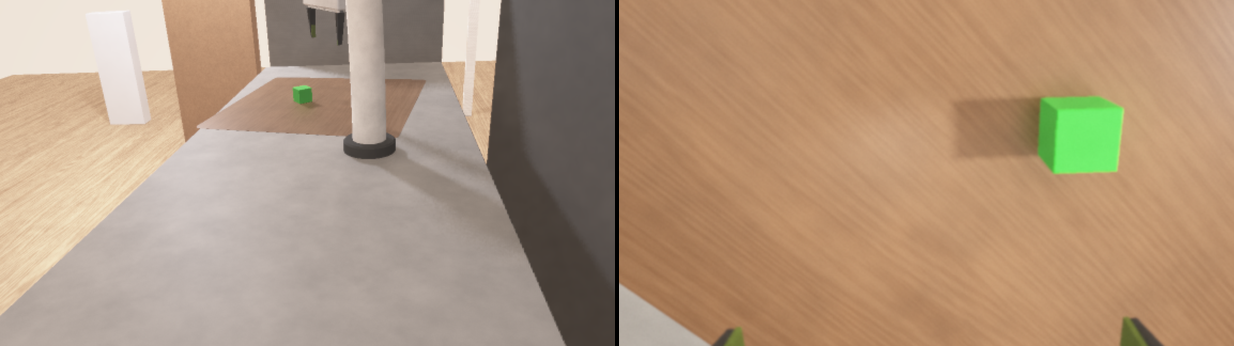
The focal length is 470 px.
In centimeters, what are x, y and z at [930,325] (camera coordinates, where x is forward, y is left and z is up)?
(30.9, -0.3, -10.0)

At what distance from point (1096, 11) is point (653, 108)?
0.244 metres

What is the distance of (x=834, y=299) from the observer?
301 millimetres

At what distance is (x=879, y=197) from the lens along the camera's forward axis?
0.912 ft

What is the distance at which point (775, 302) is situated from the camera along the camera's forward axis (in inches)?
11.84

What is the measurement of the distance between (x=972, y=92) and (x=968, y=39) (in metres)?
0.028

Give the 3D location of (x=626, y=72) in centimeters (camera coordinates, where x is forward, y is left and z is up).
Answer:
(25.1, 15.9, 5.3)

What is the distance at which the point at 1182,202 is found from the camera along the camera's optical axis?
0.283 meters

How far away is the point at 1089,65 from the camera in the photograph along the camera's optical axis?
0.833 ft

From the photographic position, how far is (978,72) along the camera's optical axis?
25.4 centimetres

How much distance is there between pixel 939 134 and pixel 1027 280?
113mm

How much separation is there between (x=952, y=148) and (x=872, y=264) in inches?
3.51

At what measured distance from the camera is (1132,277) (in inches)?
11.82

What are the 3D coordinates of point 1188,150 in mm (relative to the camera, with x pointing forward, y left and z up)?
(272, -155, 13)

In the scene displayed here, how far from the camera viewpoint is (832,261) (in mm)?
292

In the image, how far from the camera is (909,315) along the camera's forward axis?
306mm

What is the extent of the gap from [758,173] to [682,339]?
12.9cm

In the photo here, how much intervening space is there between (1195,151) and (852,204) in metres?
0.206
